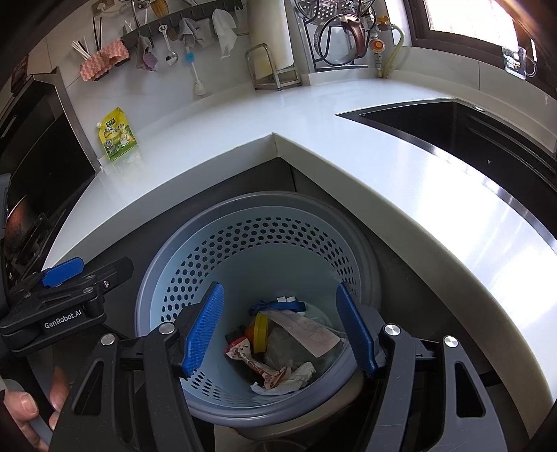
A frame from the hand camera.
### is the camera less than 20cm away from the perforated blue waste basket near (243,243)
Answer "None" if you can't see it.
No

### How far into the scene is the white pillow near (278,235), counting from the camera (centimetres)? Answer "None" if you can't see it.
None

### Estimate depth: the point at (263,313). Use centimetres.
38.4

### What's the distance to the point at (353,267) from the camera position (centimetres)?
20.4

